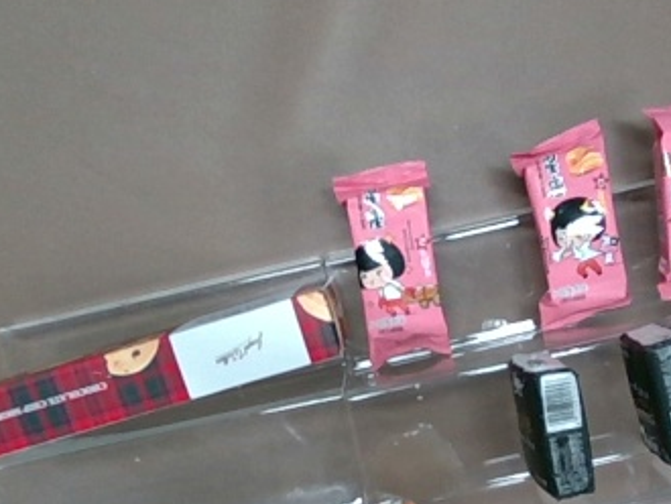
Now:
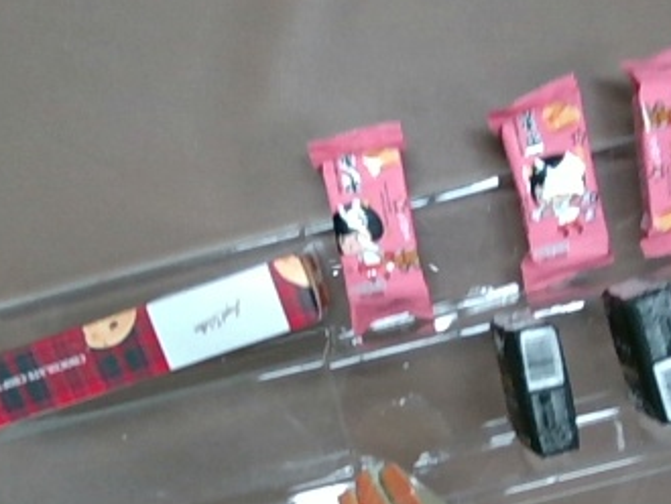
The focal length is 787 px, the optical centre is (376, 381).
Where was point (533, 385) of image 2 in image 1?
[552, 427]
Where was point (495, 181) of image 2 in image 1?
[515, 220]
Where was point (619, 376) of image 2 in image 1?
[632, 418]
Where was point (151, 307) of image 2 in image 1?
[174, 337]
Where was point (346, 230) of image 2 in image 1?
[369, 265]
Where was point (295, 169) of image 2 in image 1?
[318, 201]
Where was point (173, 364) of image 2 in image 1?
[194, 394]
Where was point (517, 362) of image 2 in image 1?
[536, 405]
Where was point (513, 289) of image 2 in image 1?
[529, 326]
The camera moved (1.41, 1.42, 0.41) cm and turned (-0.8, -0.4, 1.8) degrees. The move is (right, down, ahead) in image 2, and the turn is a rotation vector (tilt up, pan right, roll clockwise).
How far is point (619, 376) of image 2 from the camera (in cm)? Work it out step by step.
In image 1: (632, 418)
Lens distortion: small
Corrected for the turn = (632, 418) rotated by (0.8, 0.4, -1.8) degrees = (639, 399)
Parallax in y = 399 - 376 = 23 px
Pixels from centre = 399 - 381 = 18 px
Depth = (focal length × move down - pixels from centre × move ahead) / parallax = (787 × 1.42 - 18 × 0.41) / 23 = (1117.54 - 7.38) / 23 = 1110.16 / 23 = 48.3 cm
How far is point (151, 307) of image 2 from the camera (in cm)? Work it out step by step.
In image 1: (174, 337)
Lens distortion: small
Corrected for the turn = (174, 337) rotated by (0.8, 0.4, -1.8) degrees = (178, 332)
Parallax in x = 178 - 151 = 27 px
Pixels from centre = 178 - 376 = -198 px
Depth = (focal length × move right - pixels from centre × move ahead) / parallax = (787 × 1.41 - (-198) × 0.41) / 27 = (1109.67 - (-81.18)) / 27 = 1190.85 / 27 = 44.1 cm
